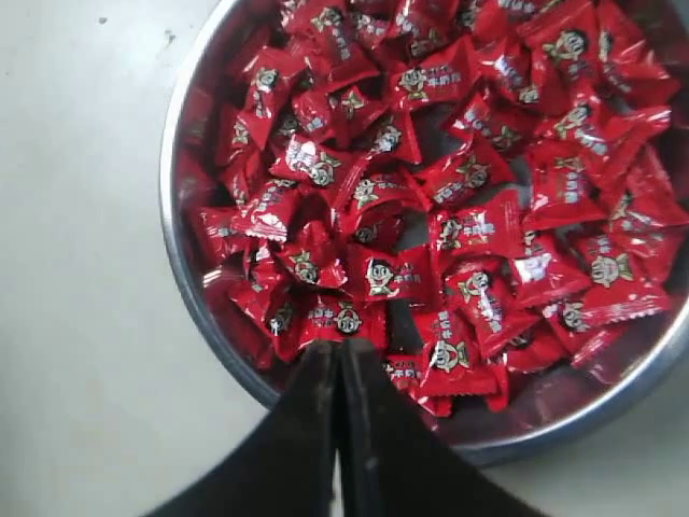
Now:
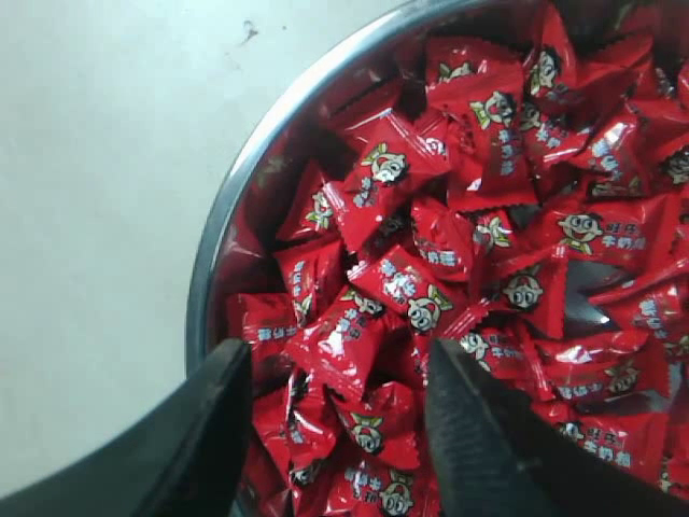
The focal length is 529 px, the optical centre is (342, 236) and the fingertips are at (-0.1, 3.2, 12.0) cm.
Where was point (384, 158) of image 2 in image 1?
[262, 74]
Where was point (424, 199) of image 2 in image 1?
[300, 94]
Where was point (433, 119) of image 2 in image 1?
[294, 42]
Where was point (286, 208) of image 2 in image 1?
[216, 142]
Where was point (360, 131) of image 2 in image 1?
[251, 69]
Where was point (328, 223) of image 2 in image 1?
[247, 139]
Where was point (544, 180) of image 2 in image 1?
[377, 56]
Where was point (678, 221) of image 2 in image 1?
[475, 51]
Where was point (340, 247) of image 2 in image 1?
[258, 151]
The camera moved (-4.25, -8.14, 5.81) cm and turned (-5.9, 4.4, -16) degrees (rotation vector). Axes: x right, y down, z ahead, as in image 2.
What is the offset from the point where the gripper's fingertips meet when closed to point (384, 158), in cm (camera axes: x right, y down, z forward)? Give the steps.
In image 1: (262, 74)
Lens distortion: small
Corrected for the turn = (262, 74) rotated by (5.9, -4.4, 16) degrees = (275, -12)
Disparity in y = -12 − 158 = -170 px
Pixels from centre = -12 − 236 = -248 px
Depth = (focal length × move down − pixels from centre × move ahead) ÷ disparity = (529 × (-8.14) − (-248) × 5.81) ÷ (-170) = (-4306.06 − (-1440.88)) ÷ (-170) = -2865.18 ÷ (-170) = 16.9 cm
Right of the camera = (x − centre x) × depth ÷ focal length = (384 − 342) × 16.9 ÷ 529 = 1.3 cm
Down from the camera = (y − centre y) × depth ÷ focal length = (158 − 236) × 16.9 ÷ 529 = -2.5 cm
Offset = (right, down, depth) − fingertips = (1.3, -2.5, 16.9) − (-0.1, 3.2, 12.0) = (1.4, -5.7, 4.9) cm
Would closing now pinch that exact spot? no
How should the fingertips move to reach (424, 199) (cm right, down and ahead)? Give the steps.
In image 1: (300, 94)
Lens distortion: small
Corrected for the turn = (300, 94) rotated by (5.9, -4.4, 16) degrees = (308, 21)
Disparity in y = 21 − 199 = -178 px
Pixels from centre = 21 − 236 = -215 px
Depth = (focal length × move down − pixels from centre × move ahead) ÷ disparity = (529 × (-8.14) − (-215) × 5.81) ÷ (-178) = (-4306.06 − (-1249.15)) ÷ (-178) = -3056.91 ÷ (-178) = 17.2 cm
Right of the camera = (x − centre x) × depth ÷ focal length = (424 − 342) × 17.2 ÷ 529 = 2.7 cm
Down from the camera = (y − centre y) × depth ÷ focal length = (199 − 236) × 17.2 ÷ 529 = -1.2 cm
Offset = (right, down, depth) − fingertips = (2.7, -1.2, 17.2) − (-0.1, 3.2, 12.0) = (2.8, -4.4, 5.2) cm
Would closing now pinch that exact spot? no
